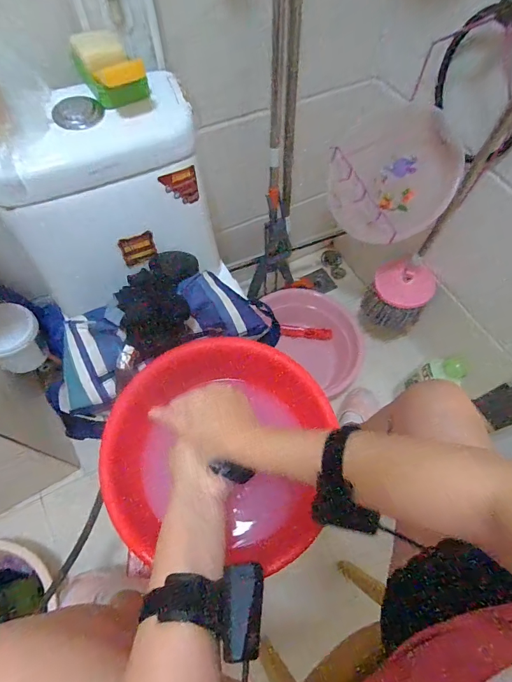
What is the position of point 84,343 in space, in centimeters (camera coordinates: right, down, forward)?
(-25.2, 0.5, 54.0)

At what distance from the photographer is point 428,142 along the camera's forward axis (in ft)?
2.767

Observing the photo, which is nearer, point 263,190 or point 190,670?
point 190,670

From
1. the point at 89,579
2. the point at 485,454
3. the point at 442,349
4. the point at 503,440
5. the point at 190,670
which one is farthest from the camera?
the point at 442,349

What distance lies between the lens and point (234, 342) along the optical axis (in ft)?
1.863

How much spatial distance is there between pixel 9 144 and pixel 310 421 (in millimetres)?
541

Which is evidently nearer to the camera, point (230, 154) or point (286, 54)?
point (286, 54)

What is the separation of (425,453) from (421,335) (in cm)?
57.5

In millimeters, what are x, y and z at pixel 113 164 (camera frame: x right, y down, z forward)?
(-216, -267, 575)

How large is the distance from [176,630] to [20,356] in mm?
744

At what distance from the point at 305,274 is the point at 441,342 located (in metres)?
0.513

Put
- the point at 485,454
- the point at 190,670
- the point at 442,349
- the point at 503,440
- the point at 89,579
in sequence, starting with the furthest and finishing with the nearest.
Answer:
1. the point at 442,349
2. the point at 503,440
3. the point at 89,579
4. the point at 485,454
5. the point at 190,670

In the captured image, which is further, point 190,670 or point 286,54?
point 286,54

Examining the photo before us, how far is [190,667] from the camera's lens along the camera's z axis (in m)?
0.272

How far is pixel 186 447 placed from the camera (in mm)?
406

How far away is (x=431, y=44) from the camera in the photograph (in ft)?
2.563

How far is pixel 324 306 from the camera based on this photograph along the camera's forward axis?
1124 millimetres

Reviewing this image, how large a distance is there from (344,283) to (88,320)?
0.989 meters

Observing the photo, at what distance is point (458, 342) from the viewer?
1039mm

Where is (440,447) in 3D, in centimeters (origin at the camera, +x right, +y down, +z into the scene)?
(31.9, 18.4, 60.7)

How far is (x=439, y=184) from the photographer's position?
33.27 inches

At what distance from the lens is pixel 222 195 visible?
2.909 feet

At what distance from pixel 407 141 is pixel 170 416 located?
0.869 metres
